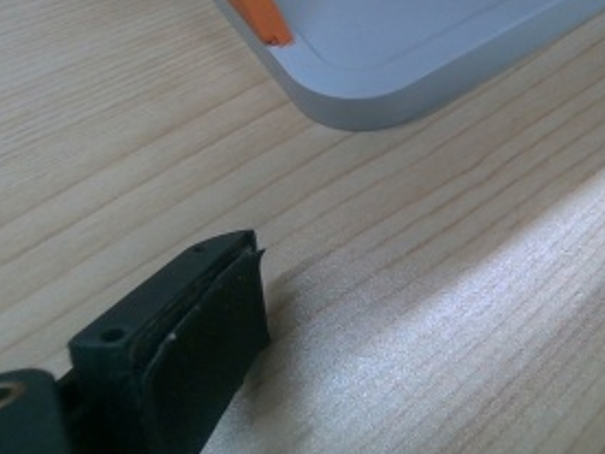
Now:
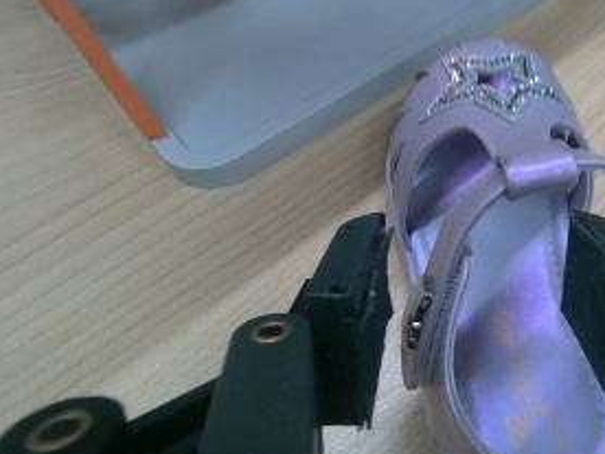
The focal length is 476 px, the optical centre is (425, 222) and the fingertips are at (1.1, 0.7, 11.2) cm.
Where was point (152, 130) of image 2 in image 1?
[271, 31]
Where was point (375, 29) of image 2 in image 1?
out of view
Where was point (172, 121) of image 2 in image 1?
[294, 18]
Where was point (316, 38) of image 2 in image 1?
out of view
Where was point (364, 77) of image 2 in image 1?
out of view
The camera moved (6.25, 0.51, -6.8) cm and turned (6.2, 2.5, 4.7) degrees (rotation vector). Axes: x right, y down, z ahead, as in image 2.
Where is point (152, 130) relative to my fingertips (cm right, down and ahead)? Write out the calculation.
Match in image 1: (271, 31)
Lens distortion: small
Corrected for the turn = (271, 31) rotated by (-6.2, -2.5, -4.7) degrees = (241, 100)
Parallax in x = 241 - 152 = 89 px
Pixels from centre = 241 - 425 = -184 px
Depth = (focal length * move right - pixels from centre * move ahead) / parallax = (476 * 6.25 - (-184) * (-6.8)) / 89 = (2975 - 1251.2) / 89 = 1723.8 / 89 = 19.4 cm
Right of the camera = (x - centre x) * depth / focal length = (152 - 425) * 19.4 / 476 = -11.1 cm
Down from the camera = (y - centre y) * depth / focal length = (130 - 222) * 19.4 / 476 = -3.7 cm
From the fingertips = (right, down, depth) - fingertips = (-11.1, -3.7, 19.4) - (1.1, 0.7, 11.2) = (-12.2, -4.4, 8.2) cm
If I closed now, would that point be between the fingertips? no
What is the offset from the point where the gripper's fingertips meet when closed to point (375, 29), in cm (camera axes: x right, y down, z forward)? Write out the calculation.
Match in image 1: out of view, so can't triangulate
Estimated depth ≈ 23.4 cm
Right of the camera = (x - centre x) * depth / focal length = (375 - 425) * 23.4 / 476 = -2.5 cm
Down from the camera = (y - centre y) * depth / focal length = (29 - 222) * 23.4 / 476 = -9.5 cm
From the fingertips = (right, down, depth) - fingertips = (-2.5, -9.5, 23.4) - (1.1, 0.7, 11.2) = (-3.6, -10.2, 12.2) cm
If I closed now, would that point be between the fingertips? no
